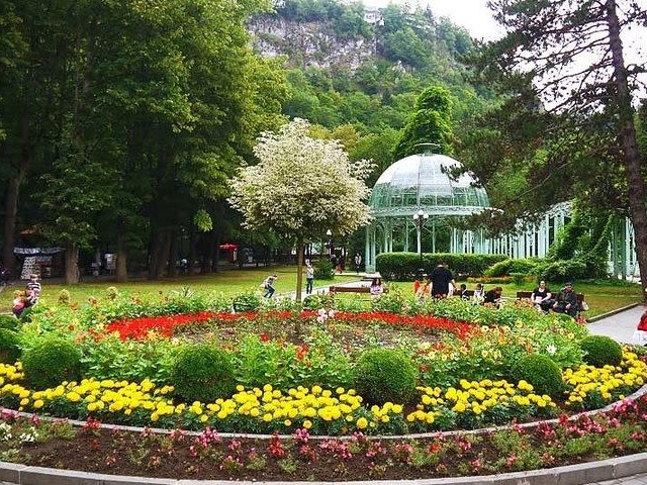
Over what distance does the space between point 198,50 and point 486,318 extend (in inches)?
942

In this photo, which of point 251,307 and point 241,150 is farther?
point 241,150

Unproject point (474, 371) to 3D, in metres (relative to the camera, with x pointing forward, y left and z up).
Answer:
(8.93, -2.06, -1.76)

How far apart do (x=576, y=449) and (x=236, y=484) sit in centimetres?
343

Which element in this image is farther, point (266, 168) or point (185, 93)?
point (185, 93)

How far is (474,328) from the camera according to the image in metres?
13.0

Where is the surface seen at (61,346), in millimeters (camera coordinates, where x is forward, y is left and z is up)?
(8588, 3459, -1366)

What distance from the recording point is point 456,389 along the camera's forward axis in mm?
8581

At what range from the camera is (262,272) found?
171 ft

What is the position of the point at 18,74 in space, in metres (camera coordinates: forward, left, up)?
(30.30, 14.19, 7.83)

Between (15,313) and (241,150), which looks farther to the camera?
(241,150)

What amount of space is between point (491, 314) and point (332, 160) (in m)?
4.97

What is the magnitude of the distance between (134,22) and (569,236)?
24948 mm

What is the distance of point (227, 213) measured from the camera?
43024 mm

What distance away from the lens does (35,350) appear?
28.3 ft

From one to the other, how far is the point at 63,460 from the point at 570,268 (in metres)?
31.4

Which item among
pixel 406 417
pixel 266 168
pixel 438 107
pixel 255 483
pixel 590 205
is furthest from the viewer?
pixel 438 107

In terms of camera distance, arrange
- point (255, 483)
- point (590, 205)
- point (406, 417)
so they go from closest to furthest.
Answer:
1. point (255, 483)
2. point (406, 417)
3. point (590, 205)

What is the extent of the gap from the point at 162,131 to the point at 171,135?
21.9 inches

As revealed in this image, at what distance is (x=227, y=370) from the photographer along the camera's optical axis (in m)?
7.99

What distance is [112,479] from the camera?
585cm

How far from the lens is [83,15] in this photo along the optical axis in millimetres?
29729

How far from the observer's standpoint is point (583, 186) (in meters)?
24.2
